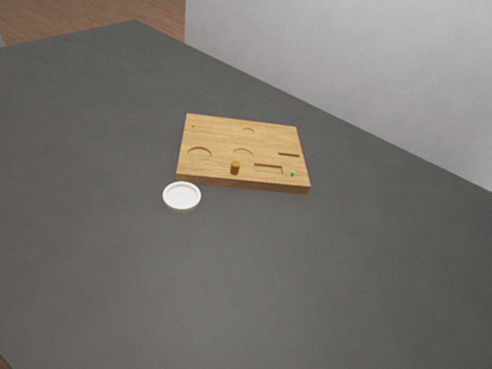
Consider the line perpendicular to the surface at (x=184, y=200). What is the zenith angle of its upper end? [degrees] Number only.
0
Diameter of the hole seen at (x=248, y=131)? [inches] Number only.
0.9
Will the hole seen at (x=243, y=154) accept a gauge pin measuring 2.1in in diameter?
no
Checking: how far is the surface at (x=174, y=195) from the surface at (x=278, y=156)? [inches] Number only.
7.7
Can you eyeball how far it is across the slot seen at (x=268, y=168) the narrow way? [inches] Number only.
0.8
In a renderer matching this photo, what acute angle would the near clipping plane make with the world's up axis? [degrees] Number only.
44
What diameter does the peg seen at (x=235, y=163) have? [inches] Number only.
0.6
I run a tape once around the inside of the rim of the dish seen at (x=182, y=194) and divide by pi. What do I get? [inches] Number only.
1.8
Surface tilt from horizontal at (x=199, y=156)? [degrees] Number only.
0
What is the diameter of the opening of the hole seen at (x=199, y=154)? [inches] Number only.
1.6
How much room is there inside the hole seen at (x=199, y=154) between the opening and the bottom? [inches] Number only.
0.2
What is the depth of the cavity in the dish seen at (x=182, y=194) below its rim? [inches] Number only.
0.3
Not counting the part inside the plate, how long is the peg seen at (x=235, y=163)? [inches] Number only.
0.7
